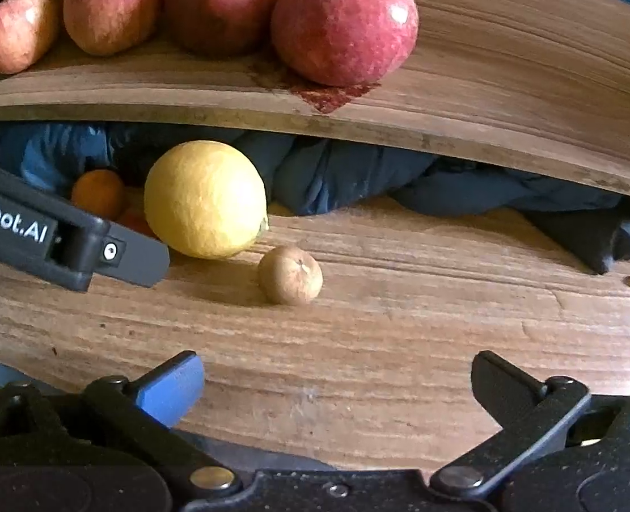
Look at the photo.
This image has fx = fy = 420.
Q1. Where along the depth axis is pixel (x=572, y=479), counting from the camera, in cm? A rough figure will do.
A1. I'd say 5 cm.

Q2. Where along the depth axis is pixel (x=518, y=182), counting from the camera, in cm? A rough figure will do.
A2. The depth is 21 cm.

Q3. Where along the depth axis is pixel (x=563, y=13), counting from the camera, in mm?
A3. Approximately 203 mm.

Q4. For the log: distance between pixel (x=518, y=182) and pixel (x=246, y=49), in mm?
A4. The distance is about 165 mm.

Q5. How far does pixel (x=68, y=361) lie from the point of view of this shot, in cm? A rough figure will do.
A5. Estimated at 17 cm.

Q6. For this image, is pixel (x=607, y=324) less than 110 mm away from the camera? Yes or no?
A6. No.

